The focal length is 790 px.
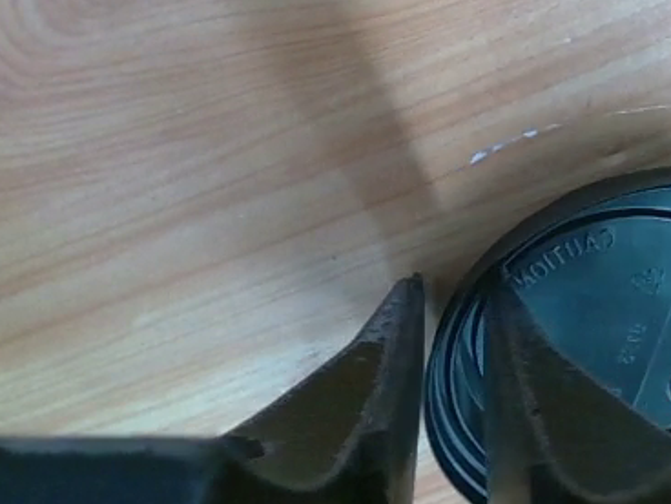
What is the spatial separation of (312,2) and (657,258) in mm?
77

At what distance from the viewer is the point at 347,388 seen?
9.4 cm

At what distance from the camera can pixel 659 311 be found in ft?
0.479

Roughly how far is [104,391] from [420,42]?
9.4cm

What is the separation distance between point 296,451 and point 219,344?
3.37 inches

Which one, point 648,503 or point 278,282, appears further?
point 278,282

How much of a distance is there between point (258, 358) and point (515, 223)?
58 mm

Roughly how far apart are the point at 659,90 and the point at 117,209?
95 mm

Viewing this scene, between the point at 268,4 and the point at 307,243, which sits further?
the point at 307,243

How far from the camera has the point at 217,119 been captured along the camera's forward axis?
0.132 metres

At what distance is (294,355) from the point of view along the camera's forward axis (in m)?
0.161

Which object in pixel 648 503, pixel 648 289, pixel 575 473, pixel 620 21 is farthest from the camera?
pixel 648 289

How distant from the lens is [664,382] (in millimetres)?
155

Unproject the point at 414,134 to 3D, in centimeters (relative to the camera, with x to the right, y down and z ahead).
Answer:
(1.4, -2.0, 13.2)

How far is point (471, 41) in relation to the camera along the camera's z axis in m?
0.122

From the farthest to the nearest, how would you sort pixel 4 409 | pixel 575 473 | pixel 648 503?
pixel 4 409
pixel 575 473
pixel 648 503

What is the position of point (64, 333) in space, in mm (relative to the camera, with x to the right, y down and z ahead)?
(-50, 15, 158)

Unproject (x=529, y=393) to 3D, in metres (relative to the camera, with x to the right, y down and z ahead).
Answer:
(0.023, 0.016, 0.090)

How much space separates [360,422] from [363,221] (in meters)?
0.063

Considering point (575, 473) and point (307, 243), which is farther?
point (307, 243)

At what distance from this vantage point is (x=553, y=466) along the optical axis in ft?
0.214

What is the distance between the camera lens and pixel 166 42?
0.124 metres

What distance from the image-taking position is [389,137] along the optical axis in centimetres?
13.3
